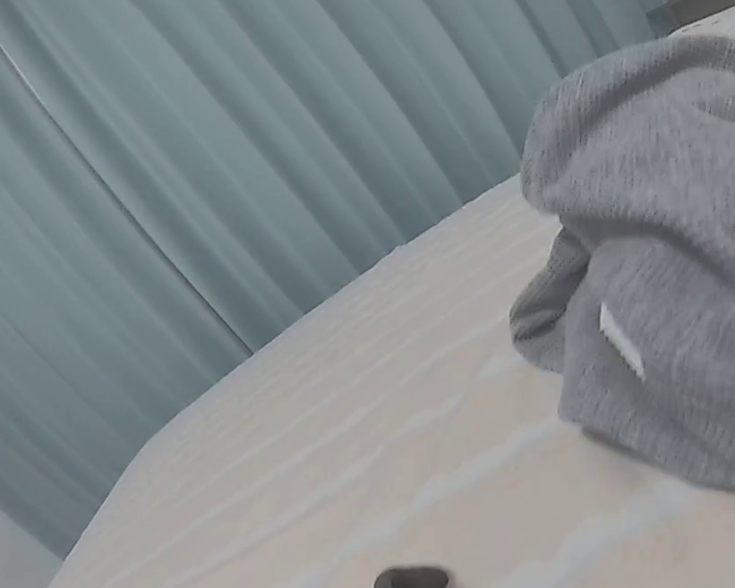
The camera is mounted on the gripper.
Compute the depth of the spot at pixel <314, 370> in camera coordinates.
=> I'd estimate 0.58 m.
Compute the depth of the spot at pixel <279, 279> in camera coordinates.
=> I'd estimate 1.45 m.
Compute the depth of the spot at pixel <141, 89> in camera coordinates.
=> I'd estimate 1.32 m.
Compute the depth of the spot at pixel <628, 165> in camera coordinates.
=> I'd estimate 0.17 m.
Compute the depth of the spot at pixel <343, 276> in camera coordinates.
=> I'd estimate 1.43 m.
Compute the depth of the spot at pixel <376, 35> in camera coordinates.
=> I'd estimate 1.25 m.
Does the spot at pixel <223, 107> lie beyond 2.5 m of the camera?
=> Nope.
